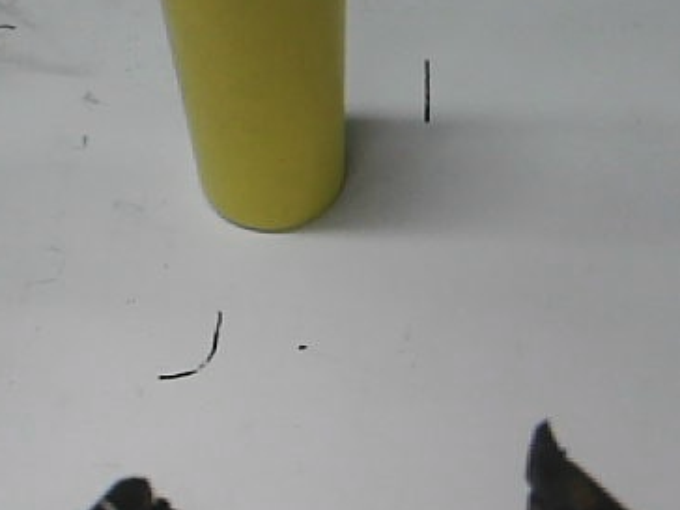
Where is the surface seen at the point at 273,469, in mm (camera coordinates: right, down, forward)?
(-24, 77, 327)

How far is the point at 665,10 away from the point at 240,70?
0.829ft

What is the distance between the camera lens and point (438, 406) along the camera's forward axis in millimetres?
340

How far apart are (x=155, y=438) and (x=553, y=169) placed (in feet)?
0.66

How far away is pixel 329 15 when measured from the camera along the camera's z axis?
297mm

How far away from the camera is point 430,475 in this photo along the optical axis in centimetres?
32.6

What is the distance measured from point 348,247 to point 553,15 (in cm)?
16.7

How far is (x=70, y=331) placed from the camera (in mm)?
358

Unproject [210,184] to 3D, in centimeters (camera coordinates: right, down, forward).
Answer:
(-5.2, -2.8, 36.8)

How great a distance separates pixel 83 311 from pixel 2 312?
3.1cm

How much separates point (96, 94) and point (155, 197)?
2.63 inches

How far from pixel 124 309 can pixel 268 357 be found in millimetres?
62

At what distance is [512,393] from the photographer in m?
0.34

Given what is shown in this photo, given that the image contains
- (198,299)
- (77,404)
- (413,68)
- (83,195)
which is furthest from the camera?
(413,68)

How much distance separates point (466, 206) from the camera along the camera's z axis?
0.39 meters

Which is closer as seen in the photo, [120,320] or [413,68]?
[120,320]

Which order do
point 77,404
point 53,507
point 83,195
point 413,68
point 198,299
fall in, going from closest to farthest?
point 53,507 < point 77,404 < point 198,299 < point 83,195 < point 413,68

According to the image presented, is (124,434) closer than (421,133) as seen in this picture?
Yes

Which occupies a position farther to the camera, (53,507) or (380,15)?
(380,15)

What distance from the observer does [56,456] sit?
330 mm

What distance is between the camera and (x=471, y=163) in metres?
0.40

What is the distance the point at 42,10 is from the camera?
45.3cm

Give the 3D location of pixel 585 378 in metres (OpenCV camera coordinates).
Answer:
(0.092, 0.046, 0.347)
